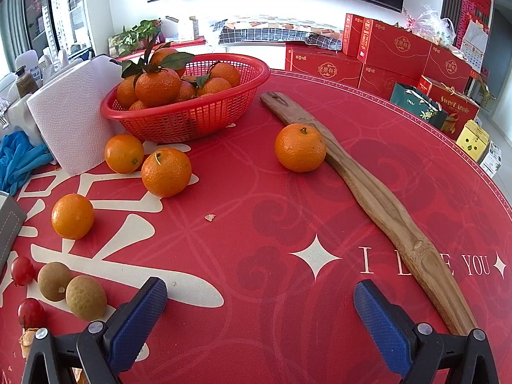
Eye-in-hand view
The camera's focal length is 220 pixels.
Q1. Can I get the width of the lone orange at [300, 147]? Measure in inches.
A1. ~1.5in

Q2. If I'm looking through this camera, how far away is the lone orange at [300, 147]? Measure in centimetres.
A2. ~14.7cm

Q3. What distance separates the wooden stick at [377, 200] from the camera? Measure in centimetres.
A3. ~14.1cm

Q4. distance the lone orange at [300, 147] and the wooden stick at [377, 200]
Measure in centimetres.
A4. ~6.5cm

